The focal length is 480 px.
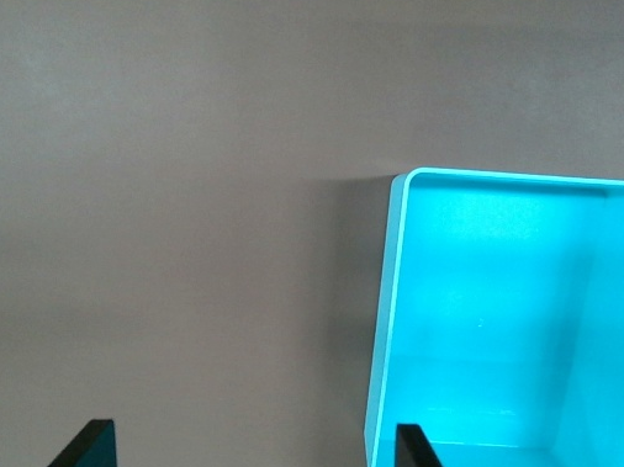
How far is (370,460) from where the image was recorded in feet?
1.460

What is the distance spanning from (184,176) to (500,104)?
0.321 m

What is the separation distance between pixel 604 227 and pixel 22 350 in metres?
0.636

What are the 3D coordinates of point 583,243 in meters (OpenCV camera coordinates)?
(0.284, 0.011, 0.508)

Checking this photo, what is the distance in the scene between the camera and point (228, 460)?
0.538 meters

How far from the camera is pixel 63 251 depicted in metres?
0.490

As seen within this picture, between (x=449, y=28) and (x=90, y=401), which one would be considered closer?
(x=449, y=28)

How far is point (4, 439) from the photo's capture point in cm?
52.4

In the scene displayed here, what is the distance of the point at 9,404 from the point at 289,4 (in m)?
0.527

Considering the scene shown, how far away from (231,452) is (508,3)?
1.811 ft

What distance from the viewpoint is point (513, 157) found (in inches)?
19.29

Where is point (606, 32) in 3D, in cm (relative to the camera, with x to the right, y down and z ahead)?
(27.9, -19.0, 47.3)

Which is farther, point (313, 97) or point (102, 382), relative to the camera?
point (102, 382)

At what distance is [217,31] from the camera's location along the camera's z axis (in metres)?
0.460

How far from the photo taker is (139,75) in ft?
1.522

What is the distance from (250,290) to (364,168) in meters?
0.173

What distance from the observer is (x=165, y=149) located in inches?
18.76

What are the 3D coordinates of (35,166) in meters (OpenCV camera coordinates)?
(-0.281, -0.068, 0.475)

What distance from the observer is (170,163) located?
479mm

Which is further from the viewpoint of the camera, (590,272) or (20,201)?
(590,272)

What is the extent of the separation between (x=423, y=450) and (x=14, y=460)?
59.2 cm
